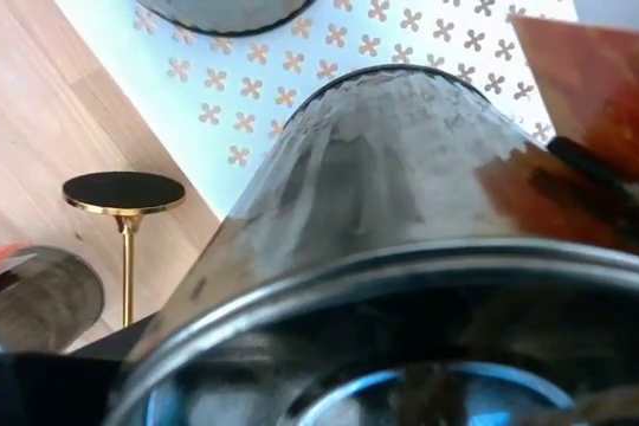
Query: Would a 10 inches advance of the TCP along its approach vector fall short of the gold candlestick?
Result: No.
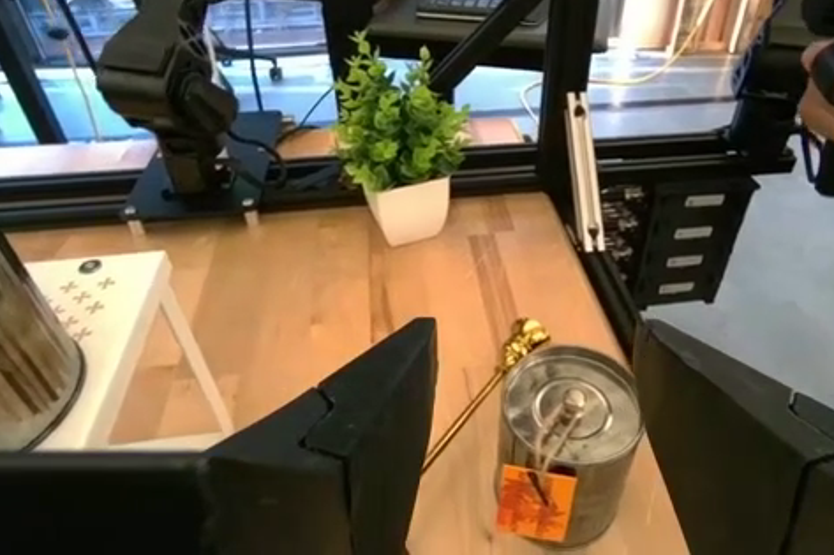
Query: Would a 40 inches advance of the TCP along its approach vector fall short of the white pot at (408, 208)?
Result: No.
